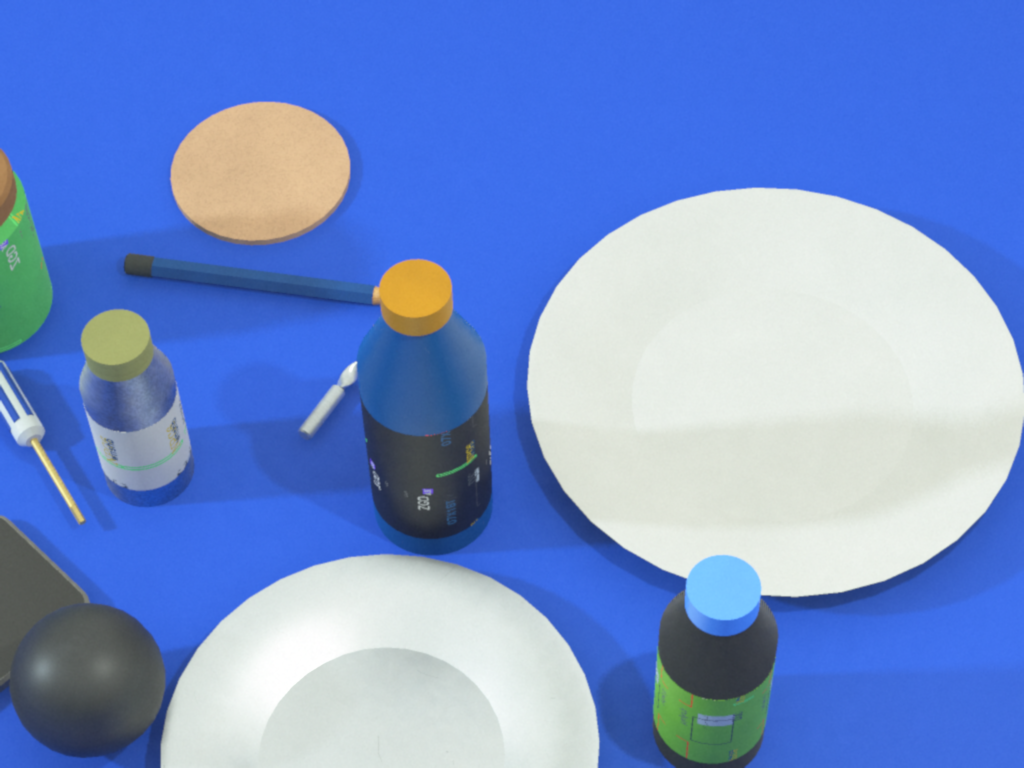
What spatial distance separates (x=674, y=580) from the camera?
1.109m

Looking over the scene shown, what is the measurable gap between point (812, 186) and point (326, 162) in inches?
9.86

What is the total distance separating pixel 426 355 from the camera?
100.8 cm

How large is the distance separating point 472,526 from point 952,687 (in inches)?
8.98

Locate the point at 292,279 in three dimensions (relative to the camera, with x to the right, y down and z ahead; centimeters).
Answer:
(-10.9, -5.2, 119.9)

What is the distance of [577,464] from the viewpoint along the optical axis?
112.5 cm

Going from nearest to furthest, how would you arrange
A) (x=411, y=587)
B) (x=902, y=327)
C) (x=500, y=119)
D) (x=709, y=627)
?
1. (x=709, y=627)
2. (x=411, y=587)
3. (x=902, y=327)
4. (x=500, y=119)

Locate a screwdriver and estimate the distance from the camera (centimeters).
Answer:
(28, 429), 114.6 centimeters

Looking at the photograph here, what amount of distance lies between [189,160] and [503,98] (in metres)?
0.168

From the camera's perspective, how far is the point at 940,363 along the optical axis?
116.4cm

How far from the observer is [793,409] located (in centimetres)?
115.7

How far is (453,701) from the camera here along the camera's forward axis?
107.2 centimetres

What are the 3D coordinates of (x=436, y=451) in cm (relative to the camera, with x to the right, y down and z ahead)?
(-3.3, 2.9, 104.7)

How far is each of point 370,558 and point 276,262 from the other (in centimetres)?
19.1

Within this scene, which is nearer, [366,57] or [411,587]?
[411,587]

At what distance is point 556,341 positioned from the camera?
45.83 inches

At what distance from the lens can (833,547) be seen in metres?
1.104

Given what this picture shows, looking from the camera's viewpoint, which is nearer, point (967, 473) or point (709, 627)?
point (709, 627)
